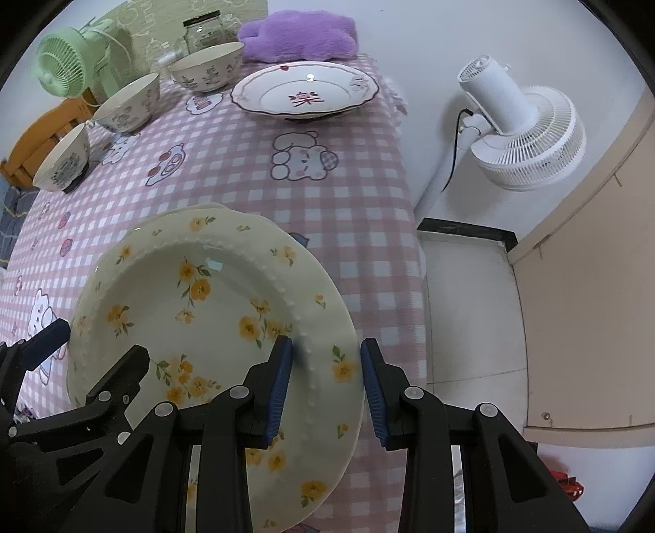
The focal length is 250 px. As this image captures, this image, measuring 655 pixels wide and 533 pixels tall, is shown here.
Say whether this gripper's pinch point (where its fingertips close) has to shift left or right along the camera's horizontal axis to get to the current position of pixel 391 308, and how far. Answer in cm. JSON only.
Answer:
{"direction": "right", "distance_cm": 4.3}

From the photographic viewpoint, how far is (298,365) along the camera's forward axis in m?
0.12

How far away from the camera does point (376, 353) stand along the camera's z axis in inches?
4.10

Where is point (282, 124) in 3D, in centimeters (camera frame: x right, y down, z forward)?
(-4.8, -17.5, 24.1)

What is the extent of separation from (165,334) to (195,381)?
0.04 metres

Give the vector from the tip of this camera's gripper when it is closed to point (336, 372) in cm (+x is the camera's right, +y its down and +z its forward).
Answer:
(0.4, 0.5, -1.9)

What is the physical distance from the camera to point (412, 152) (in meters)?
0.64

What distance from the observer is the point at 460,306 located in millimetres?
926

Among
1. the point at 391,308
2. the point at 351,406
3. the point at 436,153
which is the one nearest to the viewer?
the point at 351,406

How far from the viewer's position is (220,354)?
138 millimetres

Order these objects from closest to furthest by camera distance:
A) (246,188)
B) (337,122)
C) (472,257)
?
(246,188) → (337,122) → (472,257)

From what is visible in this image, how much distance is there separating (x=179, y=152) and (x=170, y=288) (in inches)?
7.41

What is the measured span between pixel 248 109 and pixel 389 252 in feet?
0.66

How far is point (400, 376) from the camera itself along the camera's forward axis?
3.48 inches

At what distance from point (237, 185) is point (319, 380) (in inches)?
7.01

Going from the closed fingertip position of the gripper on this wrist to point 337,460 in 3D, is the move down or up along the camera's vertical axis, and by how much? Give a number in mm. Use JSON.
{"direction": "down", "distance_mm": 45}

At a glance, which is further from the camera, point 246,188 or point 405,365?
point 246,188

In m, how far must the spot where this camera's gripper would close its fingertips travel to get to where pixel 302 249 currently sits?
0.06

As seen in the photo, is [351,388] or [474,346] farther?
[474,346]

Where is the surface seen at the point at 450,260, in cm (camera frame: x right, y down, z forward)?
(54.2, -9.1, 99.9)

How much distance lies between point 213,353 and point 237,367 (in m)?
0.02

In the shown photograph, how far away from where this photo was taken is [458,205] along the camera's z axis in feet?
2.78

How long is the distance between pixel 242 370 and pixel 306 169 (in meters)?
0.17

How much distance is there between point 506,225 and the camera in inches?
35.80

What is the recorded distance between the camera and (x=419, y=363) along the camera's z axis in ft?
0.50

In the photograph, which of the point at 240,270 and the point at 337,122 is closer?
the point at 240,270

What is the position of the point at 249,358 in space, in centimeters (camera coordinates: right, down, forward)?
(-4.4, 4.4, 13.6)
